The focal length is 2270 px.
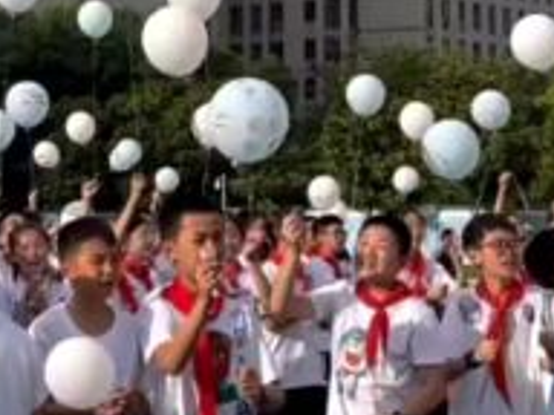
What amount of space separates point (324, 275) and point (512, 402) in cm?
435

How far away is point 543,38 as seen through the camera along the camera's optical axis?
45.3 feet

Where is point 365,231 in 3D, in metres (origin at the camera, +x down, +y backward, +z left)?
(0.08, -7.61, -0.29)

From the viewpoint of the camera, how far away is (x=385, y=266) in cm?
743

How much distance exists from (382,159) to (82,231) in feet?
153

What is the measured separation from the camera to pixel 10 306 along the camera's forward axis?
10.0 meters

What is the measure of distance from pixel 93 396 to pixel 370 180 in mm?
46956

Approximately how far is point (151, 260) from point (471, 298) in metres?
1.98

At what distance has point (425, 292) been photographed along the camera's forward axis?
7825mm

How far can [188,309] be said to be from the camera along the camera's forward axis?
6.64 metres

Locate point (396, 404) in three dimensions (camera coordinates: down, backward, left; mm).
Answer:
(628, -7353, -377)

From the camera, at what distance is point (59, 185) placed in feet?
166

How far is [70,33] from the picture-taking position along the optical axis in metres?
54.3

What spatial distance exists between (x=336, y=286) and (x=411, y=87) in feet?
170

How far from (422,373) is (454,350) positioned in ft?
0.47

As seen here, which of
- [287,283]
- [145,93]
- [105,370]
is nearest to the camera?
[105,370]

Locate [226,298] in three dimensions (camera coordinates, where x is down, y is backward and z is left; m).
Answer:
(0.27, -6.91, 0.15)

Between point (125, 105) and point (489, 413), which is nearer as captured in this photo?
point (489, 413)

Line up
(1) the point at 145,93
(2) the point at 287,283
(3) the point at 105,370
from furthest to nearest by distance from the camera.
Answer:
(1) the point at 145,93 > (2) the point at 287,283 > (3) the point at 105,370

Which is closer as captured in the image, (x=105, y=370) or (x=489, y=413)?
(x=105, y=370)

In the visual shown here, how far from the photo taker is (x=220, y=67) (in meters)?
60.0

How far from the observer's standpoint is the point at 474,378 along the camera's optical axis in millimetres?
7973
